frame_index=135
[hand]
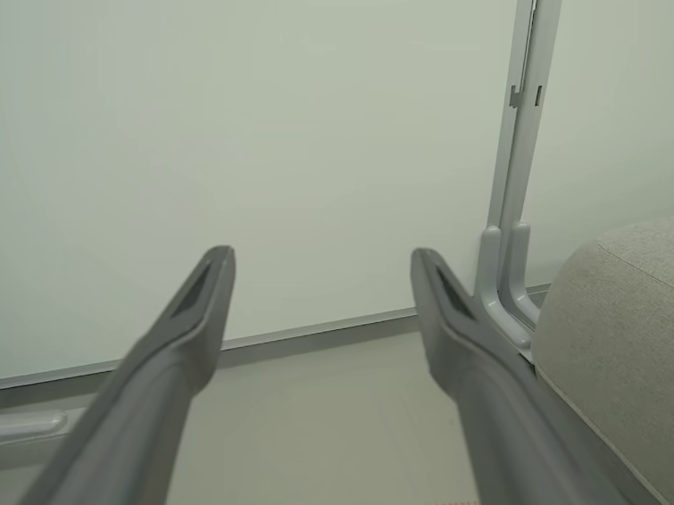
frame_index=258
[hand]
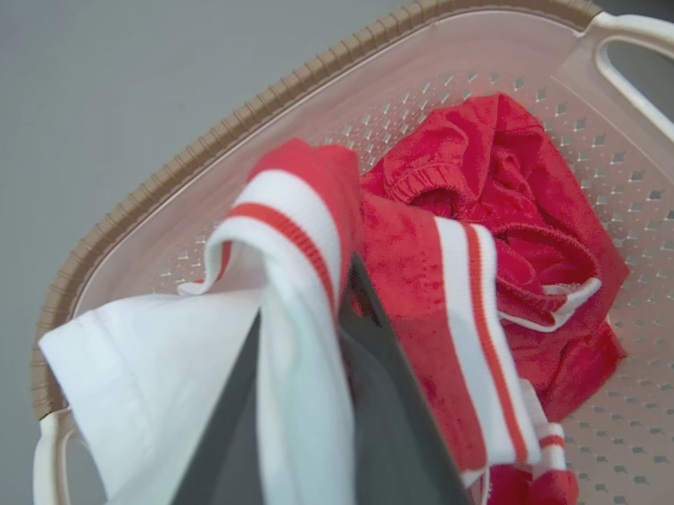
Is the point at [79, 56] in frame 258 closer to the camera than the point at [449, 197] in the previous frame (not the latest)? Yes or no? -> yes
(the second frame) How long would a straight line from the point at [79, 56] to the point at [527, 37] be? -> approximately 0.406 meters
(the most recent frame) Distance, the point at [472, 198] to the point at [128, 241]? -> approximately 0.181 meters
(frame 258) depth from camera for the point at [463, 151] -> approximately 0.252 meters
